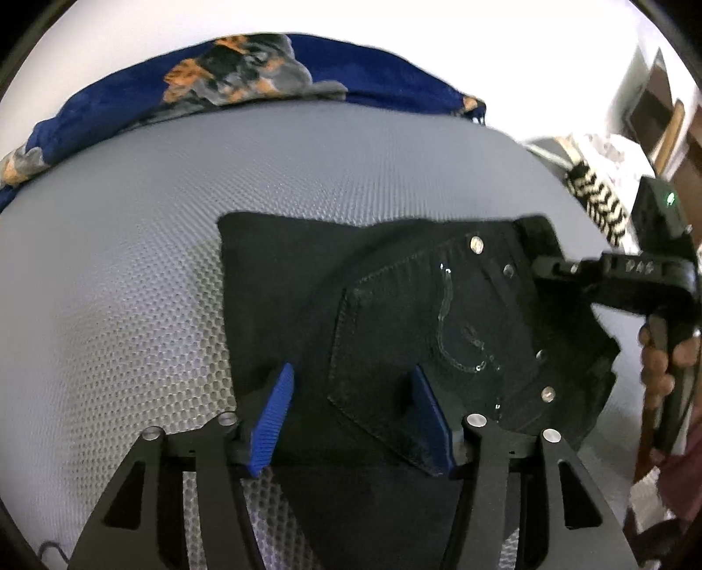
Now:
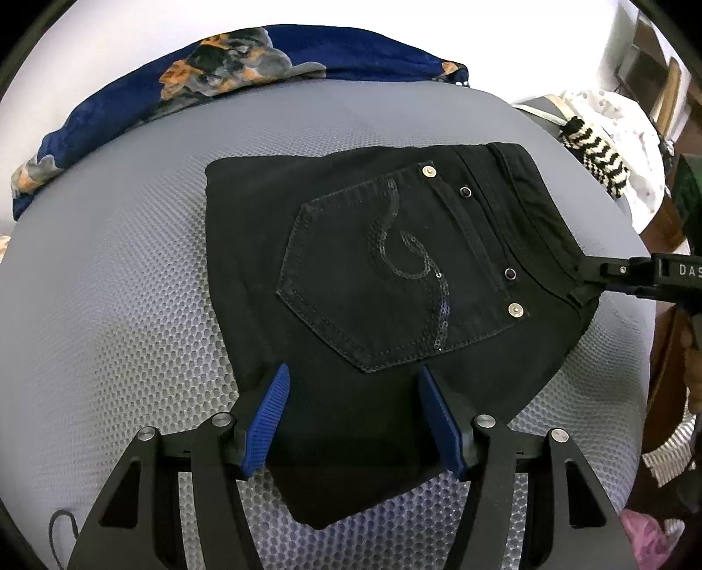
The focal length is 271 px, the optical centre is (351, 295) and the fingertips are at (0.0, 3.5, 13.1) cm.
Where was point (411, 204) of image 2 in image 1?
[464, 287]
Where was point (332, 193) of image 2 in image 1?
[381, 269]
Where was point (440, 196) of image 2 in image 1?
[490, 278]
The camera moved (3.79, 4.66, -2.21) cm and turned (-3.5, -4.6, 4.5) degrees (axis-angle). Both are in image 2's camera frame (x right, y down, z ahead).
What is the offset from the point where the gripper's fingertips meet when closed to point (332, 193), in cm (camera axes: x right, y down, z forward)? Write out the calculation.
In image 1: (381, 269)
Lens distortion: small
Corrected for the turn = (381, 269) rotated by (3.5, 4.6, -4.5) degrees = (401, 249)
Shift in x = 401 - 332 = 69 px
Pixels from centre = 401 - 351 = 50 px
Depth = (focal length · move right - pixels from centre · move ahead) / shift = (271 · 3.79 - 50 · (-2.21)) / 69 = (1027.09 - (-110.5)) / 69 = 1137.59 / 69 = 16.5 cm
Right of the camera ≈ -1.2 cm
Down from the camera ≈ -6.6 cm
From the fingertips = (right, down, depth) - fingertips = (-1.2, -6.6, 16.5) - (0.0, 3.5, 13.1) = (-1.2, -10.1, 3.4) cm
If I closed now, would that point be between the fingertips? no
